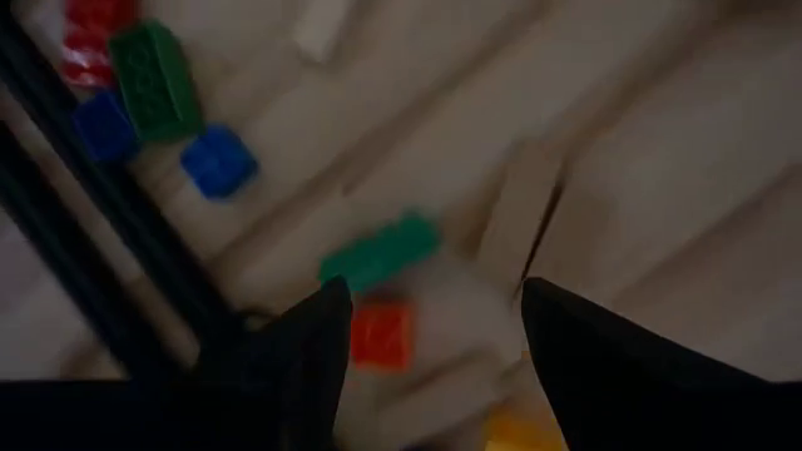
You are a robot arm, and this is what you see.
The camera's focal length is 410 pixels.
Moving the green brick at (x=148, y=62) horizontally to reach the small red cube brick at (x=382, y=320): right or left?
Right.

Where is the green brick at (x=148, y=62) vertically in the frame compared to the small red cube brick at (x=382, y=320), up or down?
Up.

